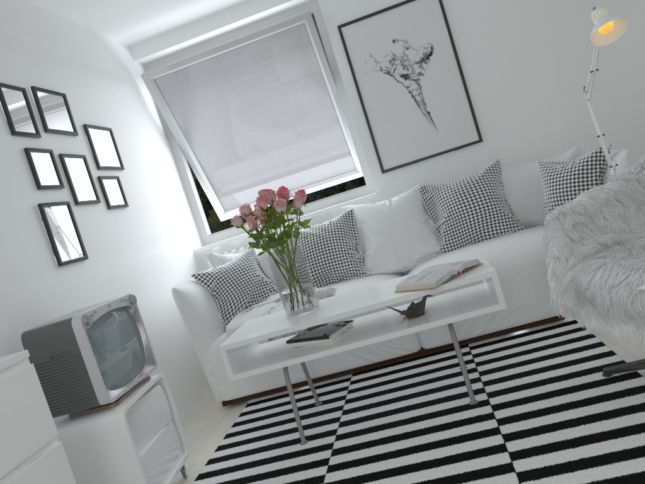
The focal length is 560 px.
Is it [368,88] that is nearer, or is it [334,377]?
[334,377]

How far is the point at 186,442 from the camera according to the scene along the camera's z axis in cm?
250

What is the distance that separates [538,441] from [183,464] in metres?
1.46

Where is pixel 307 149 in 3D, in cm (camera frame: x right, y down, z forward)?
(-12, -73, 441)

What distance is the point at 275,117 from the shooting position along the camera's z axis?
4.25 meters

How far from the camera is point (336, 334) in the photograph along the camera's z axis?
2.45m

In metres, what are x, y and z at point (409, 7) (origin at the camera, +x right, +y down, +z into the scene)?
(0.60, -1.60, 3.81)

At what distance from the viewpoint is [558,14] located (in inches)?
145

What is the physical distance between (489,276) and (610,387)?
0.59 meters

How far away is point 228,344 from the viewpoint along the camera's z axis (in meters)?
2.41

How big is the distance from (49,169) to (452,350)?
2.27m

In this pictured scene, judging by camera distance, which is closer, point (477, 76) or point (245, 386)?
point (245, 386)

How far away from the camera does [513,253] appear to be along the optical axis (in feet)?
9.62

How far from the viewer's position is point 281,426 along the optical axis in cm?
270

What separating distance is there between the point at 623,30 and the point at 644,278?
1035mm

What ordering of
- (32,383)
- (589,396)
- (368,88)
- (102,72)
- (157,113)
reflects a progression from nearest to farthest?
1. (32,383)
2. (589,396)
3. (102,72)
4. (368,88)
5. (157,113)

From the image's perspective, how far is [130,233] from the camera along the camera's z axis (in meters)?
3.35

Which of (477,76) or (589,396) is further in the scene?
(477,76)

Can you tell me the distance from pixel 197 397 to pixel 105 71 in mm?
2195

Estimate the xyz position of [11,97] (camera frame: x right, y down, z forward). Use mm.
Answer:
(-1463, -679, 2624)

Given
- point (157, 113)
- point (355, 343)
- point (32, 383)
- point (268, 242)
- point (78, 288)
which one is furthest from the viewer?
point (157, 113)

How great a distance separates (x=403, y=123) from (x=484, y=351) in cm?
176

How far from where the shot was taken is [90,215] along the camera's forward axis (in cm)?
299
